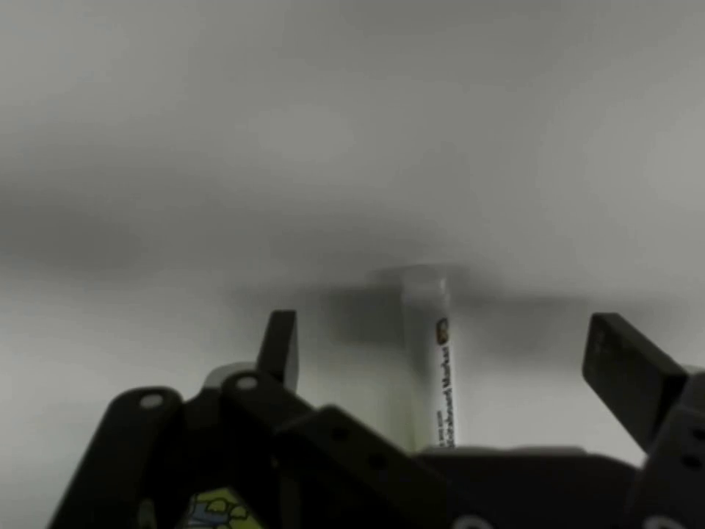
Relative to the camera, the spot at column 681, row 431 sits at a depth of 93mm.
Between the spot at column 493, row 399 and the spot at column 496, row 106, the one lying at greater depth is the spot at column 493, row 399.
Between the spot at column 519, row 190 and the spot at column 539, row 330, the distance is 51mm.
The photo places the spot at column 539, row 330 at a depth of 181mm.
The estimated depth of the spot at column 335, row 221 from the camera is 165mm.
